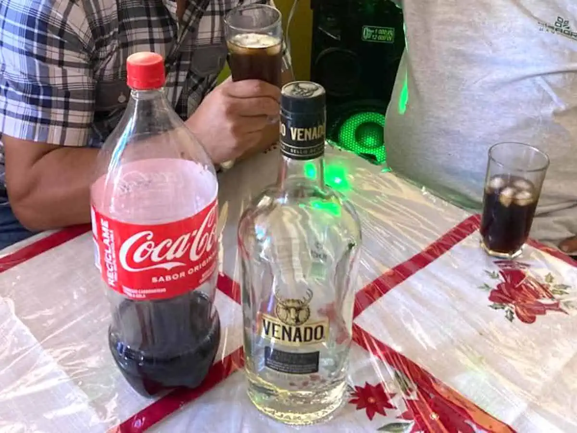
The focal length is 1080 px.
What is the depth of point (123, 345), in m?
0.989
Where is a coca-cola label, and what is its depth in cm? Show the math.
Pixel: (156, 254)
Edge pixels: (96, 260), (217, 249)
Size in pixels = sqrt((217 - 96)^2 + (260 - 249)^2) = 121 px
Real size: about 10.2 cm
Distance from the camera = focal length * real size / size in pixels = 1080 * 10.2 / 121 = 91.0 cm
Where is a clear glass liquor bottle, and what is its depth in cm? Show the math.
Pixel: (298, 275)
Edge pixels: (296, 423), (303, 81)
Size in pixels = sqrt((303 - 296)^2 + (423 - 81)^2) = 342 px
Real size: about 30.7 cm
Distance from the camera = focal length * real size / size in pixels = 1080 * 30.7 / 342 = 96.9 cm
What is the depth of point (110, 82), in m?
1.295
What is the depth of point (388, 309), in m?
1.089
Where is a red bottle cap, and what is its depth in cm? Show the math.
Pixel: (145, 71)
Edge pixels: (126, 66), (164, 75)
Size in pixels = sqrt((164 - 126)^2 + (75 - 66)^2) = 39 px
Real size: about 3.2 cm
Distance from the camera = focal length * real size / size in pixels = 1080 * 3.2 / 39 = 88.6 cm
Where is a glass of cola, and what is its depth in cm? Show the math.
Pixel: (510, 197)
Edge pixels: (499, 257), (521, 144)
Size in pixels = sqrt((521 - 499)^2 + (257 - 144)^2) = 115 px
Real size: about 12.6 cm
Distance from the camera = focal length * real size / size in pixels = 1080 * 12.6 / 115 = 118.3 cm
